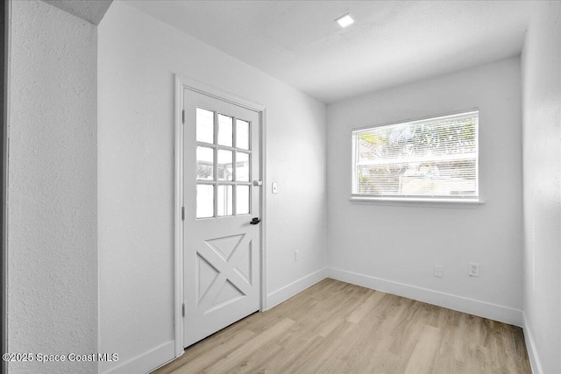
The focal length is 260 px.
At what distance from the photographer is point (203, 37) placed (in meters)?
2.08

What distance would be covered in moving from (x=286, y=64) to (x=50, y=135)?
2.01 m

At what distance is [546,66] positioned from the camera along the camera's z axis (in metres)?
1.37

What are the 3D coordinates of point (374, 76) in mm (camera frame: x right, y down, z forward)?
(1019, -1194, 2783)

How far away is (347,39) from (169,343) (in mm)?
2731

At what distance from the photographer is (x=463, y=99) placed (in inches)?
103

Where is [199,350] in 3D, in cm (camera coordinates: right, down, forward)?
(-63, 127, 200)

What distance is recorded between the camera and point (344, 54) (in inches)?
92.1

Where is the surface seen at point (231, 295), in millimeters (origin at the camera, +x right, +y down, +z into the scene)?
(-454, 1014, 2402)

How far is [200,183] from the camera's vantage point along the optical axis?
84.0 inches

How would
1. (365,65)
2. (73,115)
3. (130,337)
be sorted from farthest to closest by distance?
1. (365,65)
2. (130,337)
3. (73,115)

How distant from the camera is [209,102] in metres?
2.20

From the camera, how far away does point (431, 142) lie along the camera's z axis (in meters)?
2.82

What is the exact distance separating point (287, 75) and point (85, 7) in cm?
190

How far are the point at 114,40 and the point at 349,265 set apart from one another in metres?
3.33

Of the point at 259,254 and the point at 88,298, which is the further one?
the point at 259,254

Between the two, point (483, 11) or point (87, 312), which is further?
point (483, 11)

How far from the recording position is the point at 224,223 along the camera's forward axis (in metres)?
2.34

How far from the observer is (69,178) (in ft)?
4.05

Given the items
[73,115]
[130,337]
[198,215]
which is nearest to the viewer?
[73,115]

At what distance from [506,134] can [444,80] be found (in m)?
0.81

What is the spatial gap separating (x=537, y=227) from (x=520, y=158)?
1.04 meters

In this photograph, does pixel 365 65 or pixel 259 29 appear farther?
pixel 365 65
